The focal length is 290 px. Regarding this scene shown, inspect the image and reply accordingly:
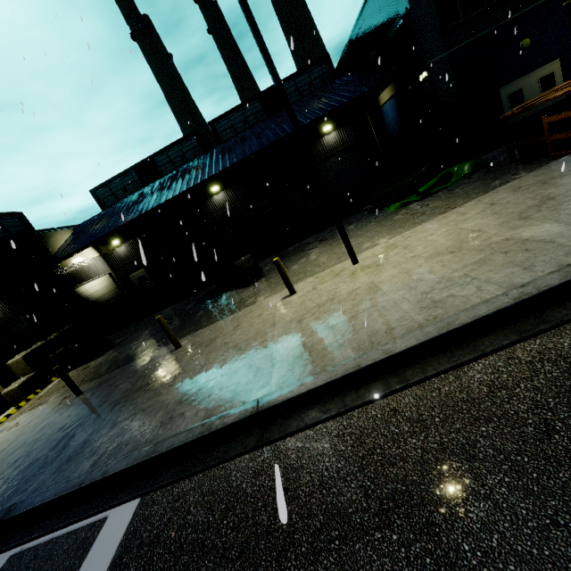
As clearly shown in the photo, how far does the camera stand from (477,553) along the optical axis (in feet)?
6.93

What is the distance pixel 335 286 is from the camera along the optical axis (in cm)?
749

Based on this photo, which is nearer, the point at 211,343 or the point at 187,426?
the point at 187,426

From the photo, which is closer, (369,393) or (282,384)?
(369,393)

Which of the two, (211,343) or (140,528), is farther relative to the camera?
(211,343)

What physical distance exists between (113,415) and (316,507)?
19.2ft

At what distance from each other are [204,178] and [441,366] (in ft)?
52.4

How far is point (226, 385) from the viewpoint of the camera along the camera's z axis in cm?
552

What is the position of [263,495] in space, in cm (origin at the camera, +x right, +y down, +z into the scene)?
(-26, 247, 335)

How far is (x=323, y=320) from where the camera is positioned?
6070 millimetres

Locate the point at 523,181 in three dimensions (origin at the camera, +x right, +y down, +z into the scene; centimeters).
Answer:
(668, -292, 802)

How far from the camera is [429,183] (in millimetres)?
12273

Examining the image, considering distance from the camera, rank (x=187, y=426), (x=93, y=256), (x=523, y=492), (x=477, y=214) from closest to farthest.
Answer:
(x=523, y=492) → (x=187, y=426) → (x=477, y=214) → (x=93, y=256)

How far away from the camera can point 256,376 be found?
5.29 m

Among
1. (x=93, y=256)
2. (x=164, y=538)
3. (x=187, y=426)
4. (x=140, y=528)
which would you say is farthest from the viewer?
(x=93, y=256)

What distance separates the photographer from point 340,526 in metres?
2.69

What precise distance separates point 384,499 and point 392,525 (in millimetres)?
228

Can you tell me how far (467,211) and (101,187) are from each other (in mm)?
27805

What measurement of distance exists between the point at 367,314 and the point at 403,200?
1038cm

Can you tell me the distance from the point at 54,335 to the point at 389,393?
1852cm

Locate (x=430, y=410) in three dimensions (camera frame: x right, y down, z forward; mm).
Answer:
(1691, 1462, 3330)

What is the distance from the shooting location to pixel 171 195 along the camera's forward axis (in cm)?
1681

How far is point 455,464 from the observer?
2.71m
